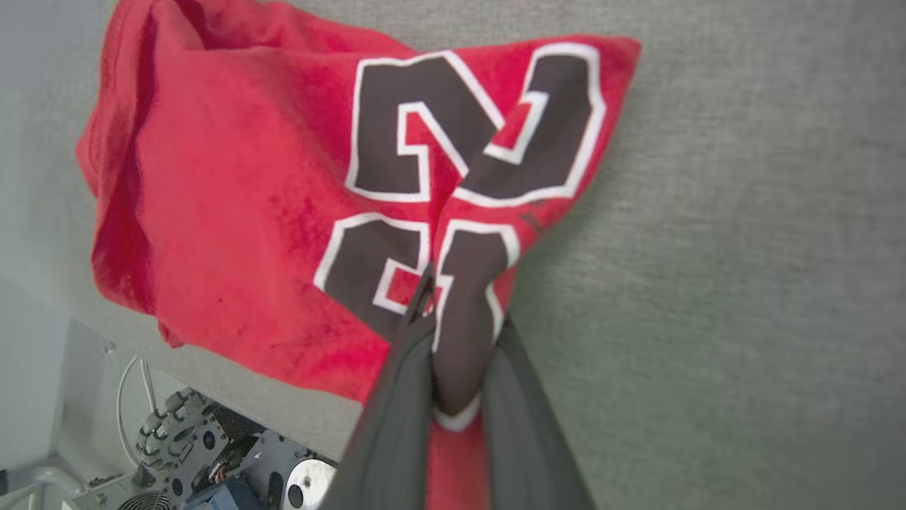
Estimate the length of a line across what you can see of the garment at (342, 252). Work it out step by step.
True size ≈ 14.3 cm
Edge pixels: (328, 391), (365, 29)
Size in the image = √((365 - 328)² + (391 - 29)²) = 364 px
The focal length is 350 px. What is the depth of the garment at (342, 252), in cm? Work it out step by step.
Distance = focal length · true size / size in the image = 350 · 14.3 / 364 = 13.8 cm
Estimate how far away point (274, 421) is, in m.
0.178
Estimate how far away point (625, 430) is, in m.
0.117
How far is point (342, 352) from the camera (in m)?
0.128
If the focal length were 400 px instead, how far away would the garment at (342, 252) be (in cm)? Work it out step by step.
Distance = focal length · true size / size in the image = 400 · 14.3 / 364 = 15.7 cm
